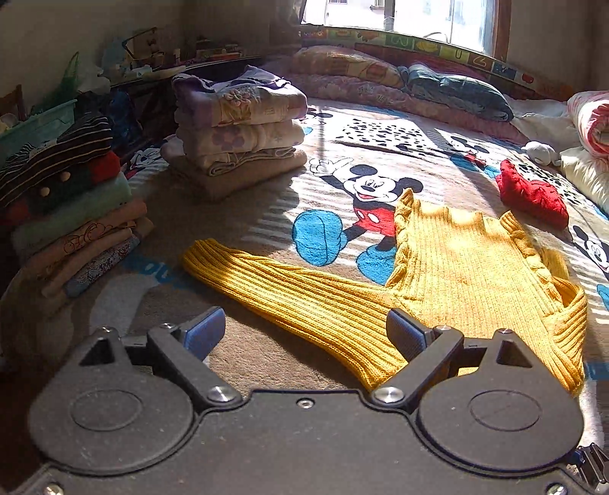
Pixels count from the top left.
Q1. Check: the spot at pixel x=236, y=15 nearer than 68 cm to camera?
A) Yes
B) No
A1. B

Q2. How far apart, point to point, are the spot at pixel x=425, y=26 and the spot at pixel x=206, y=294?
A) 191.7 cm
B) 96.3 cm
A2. A

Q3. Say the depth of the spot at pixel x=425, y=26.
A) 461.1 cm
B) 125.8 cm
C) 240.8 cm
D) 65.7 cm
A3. B

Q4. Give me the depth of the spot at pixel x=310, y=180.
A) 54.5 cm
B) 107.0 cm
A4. A

